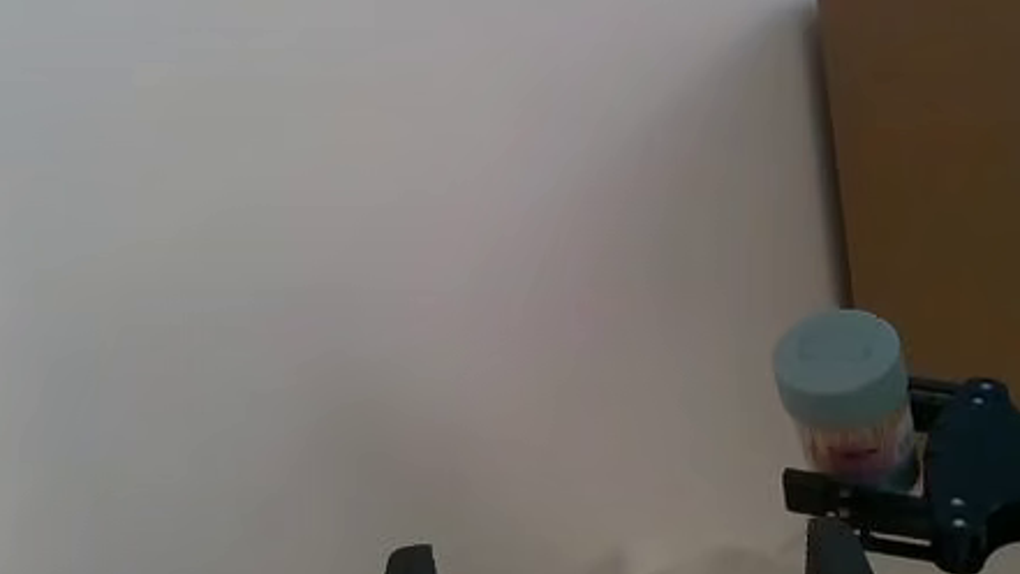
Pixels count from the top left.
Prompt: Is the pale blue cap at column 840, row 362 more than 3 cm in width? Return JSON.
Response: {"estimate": true}

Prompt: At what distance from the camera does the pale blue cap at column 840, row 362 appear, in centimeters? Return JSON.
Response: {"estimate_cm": 36.2}

